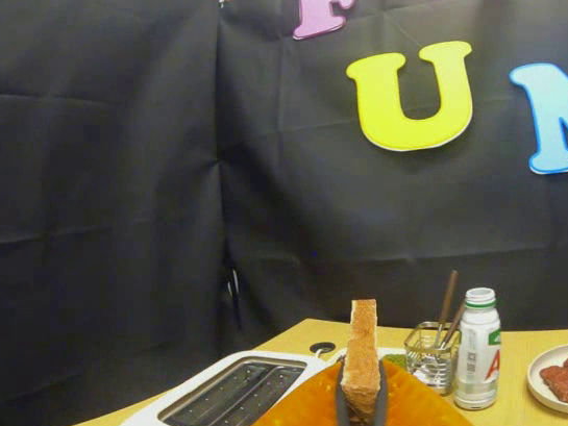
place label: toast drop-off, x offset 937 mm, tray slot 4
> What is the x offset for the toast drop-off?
937 mm
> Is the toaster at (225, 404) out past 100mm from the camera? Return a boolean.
true
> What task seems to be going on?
The gripper is moving a slice of bread at the toaster.
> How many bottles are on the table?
One
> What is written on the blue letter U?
The letter U is yellow, not blue, and no writing shows on it.
